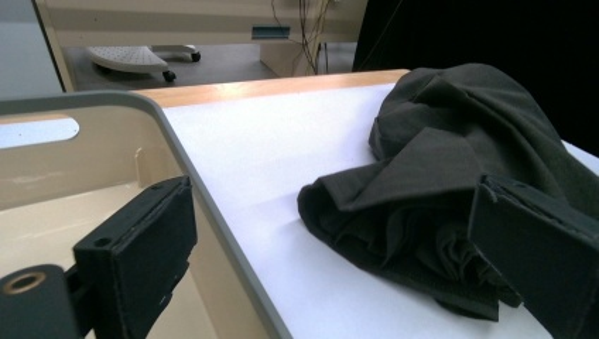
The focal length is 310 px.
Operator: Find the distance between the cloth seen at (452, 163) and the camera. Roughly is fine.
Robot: About 23 centimetres
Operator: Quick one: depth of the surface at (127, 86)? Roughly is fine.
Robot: About 160 centimetres
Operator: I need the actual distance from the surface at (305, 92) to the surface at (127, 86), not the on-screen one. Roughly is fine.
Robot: About 146 centimetres
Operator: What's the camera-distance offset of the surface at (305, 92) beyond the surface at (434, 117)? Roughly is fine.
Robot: About 15 centimetres
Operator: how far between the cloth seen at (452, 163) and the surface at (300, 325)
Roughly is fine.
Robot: About 16 centimetres
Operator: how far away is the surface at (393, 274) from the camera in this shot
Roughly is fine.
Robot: About 25 centimetres
